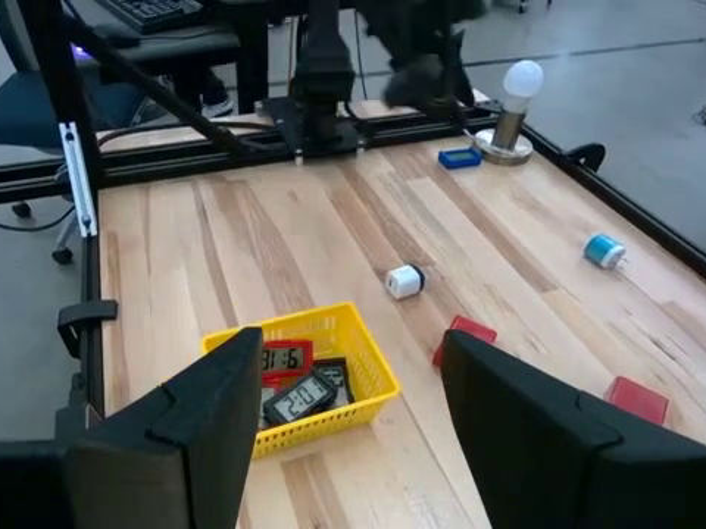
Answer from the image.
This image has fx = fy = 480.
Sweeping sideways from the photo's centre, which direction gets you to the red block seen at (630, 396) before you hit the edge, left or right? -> Right
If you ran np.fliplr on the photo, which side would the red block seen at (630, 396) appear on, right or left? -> Left
